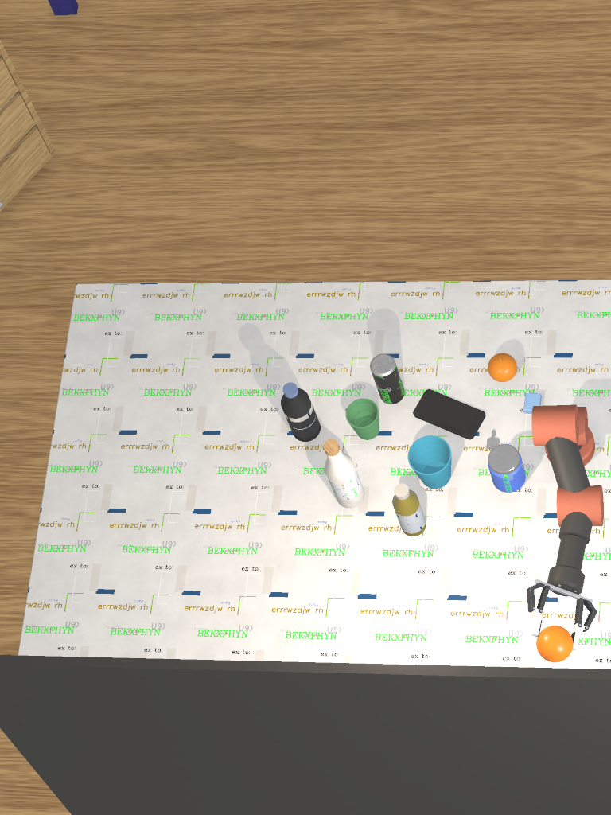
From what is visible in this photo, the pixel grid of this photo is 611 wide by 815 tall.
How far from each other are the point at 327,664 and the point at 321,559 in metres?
0.529

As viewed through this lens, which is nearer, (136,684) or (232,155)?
(136,684)

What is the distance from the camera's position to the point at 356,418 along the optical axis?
5.466m

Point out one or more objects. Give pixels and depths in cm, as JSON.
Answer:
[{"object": "jar", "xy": [506, 468], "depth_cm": 526.9}, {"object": "bottle", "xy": [408, 511], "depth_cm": 524.5}]

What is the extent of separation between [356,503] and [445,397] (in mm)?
298

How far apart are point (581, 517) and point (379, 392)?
0.630 meters

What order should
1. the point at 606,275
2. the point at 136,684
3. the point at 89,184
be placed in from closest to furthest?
the point at 136,684 → the point at 606,275 → the point at 89,184

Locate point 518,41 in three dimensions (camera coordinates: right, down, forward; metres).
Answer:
(0.542, -0.931, 6.685)

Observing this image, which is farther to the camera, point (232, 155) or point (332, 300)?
point (232, 155)

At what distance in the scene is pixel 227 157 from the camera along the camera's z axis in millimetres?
6690

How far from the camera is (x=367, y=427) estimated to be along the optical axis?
540.1 centimetres

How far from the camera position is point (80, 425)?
5.613 metres

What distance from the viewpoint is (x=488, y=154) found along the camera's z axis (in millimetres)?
6546

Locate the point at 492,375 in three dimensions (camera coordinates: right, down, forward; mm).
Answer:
(388, -67, 5440)

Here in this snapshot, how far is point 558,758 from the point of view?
515.2cm

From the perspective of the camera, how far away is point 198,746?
5300mm

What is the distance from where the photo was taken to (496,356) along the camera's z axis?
17.854 ft

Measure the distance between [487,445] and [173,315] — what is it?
2.534 ft
